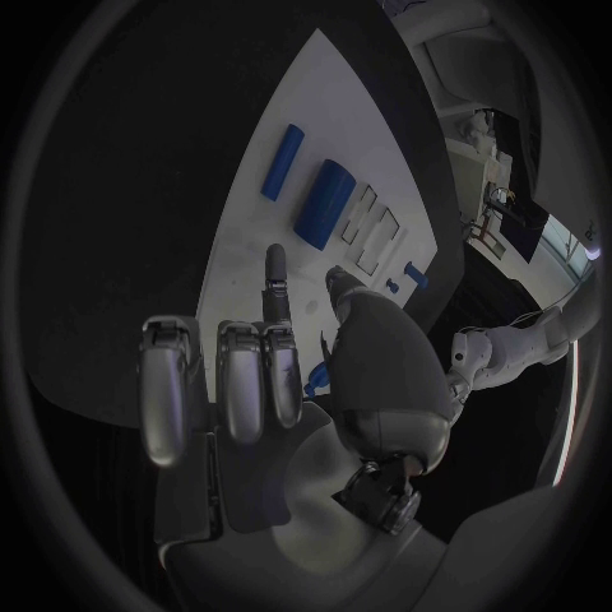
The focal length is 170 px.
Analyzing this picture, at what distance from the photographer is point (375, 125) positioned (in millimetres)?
131

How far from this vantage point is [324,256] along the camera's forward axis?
0.625 feet

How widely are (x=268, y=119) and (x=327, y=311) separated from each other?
0.191 metres

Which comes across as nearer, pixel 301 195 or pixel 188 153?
pixel 188 153

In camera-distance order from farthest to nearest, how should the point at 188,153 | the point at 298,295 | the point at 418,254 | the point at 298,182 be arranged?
the point at 418,254, the point at 298,295, the point at 298,182, the point at 188,153

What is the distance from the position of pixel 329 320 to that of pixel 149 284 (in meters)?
0.224

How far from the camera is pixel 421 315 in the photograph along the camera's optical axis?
0.454 meters

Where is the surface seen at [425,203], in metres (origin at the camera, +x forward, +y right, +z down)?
(0.219, 0.200, -0.134)

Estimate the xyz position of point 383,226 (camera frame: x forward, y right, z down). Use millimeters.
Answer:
(181, 95, -75)

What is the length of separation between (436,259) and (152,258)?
50.1 cm

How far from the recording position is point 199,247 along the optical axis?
133 mm

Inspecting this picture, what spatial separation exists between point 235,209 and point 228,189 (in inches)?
0.58

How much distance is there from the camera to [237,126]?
0.321 feet

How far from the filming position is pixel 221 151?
0.103 m

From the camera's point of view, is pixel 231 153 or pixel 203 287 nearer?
pixel 231 153

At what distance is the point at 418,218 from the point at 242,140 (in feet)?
0.870

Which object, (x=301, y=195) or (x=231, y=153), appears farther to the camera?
(x=301, y=195)

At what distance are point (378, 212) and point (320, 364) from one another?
22.3 cm

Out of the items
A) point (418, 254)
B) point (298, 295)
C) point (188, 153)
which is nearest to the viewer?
point (188, 153)

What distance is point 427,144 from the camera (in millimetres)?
164

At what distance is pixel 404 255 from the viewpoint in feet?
0.829

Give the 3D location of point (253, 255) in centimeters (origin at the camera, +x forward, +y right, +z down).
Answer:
(15.4, -4.6, -3.8)

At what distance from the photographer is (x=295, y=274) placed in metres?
0.179
